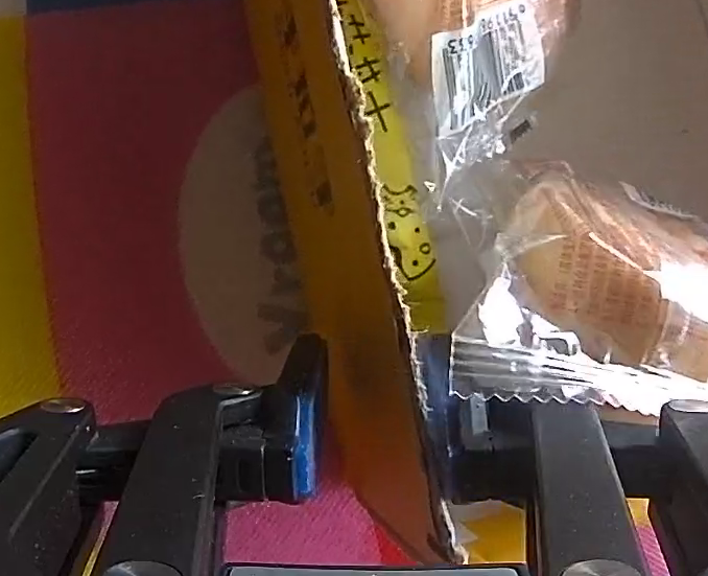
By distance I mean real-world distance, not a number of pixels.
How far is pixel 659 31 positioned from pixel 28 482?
0.232m

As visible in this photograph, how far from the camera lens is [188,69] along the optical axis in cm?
21.7

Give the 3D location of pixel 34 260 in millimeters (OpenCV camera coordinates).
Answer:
(-87, -5, 205)

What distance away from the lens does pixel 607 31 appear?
233 millimetres

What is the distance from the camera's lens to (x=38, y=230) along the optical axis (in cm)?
20.6

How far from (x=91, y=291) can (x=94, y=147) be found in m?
0.040

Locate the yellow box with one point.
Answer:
(337, 144)

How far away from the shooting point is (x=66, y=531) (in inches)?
3.25

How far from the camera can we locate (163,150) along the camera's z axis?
214 millimetres

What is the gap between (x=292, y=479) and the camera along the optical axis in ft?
0.342

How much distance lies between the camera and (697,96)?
0.240m

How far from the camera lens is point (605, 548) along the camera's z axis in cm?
7.1

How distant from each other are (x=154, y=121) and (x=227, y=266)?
4.5 cm

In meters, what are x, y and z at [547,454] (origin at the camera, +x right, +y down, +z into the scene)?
(0.022, 0.019, 0.088)

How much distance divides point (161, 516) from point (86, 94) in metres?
0.164
